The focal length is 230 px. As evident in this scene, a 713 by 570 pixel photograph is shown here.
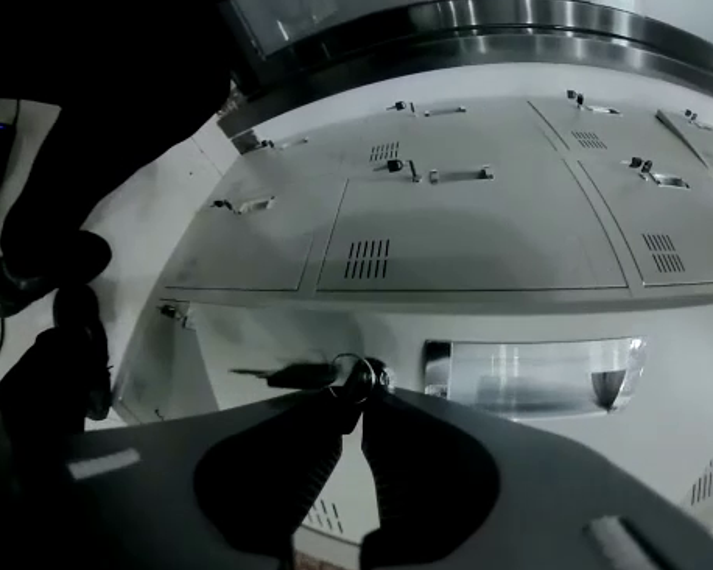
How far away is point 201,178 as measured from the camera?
0.655 metres

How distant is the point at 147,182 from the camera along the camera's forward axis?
49.7 cm

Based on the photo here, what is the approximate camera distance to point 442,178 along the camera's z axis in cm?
39.3

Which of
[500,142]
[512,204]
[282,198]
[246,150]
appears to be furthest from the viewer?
[246,150]

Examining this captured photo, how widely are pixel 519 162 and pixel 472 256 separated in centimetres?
24.6

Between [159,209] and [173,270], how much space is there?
0.188 meters

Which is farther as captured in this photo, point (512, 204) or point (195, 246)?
point (195, 246)

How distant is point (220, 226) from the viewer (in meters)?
0.562

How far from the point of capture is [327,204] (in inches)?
17.92

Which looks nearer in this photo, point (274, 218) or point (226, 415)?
point (226, 415)

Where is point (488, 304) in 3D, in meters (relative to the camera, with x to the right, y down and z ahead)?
(0.161, 0.024, 0.265)

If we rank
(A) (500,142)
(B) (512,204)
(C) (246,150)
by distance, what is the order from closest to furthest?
(B) (512,204), (A) (500,142), (C) (246,150)

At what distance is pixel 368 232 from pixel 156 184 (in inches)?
25.20

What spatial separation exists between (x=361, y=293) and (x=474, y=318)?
15.1 cm

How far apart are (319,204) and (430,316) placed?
320 millimetres

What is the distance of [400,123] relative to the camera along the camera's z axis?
1.814 feet

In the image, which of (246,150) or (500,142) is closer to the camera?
(500,142)

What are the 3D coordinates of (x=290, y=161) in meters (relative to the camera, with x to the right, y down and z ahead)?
(-0.194, -0.362, 0.627)

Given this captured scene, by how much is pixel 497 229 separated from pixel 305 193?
0.394 m

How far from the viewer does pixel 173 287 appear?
1.663 feet

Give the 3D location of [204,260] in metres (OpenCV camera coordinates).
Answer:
(-0.366, -0.057, 0.510)

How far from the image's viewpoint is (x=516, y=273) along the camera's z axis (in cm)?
26.9

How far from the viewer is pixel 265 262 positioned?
1.408 feet
